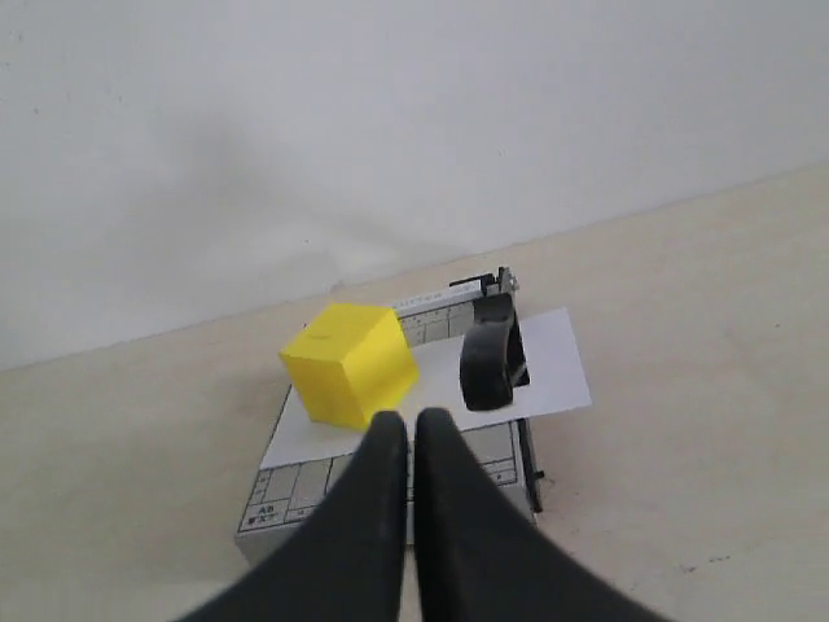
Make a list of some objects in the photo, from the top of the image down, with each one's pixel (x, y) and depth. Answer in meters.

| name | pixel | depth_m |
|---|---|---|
| yellow cube | [351, 363] | 0.401 |
| white paper sheet | [558, 384] | 0.399 |

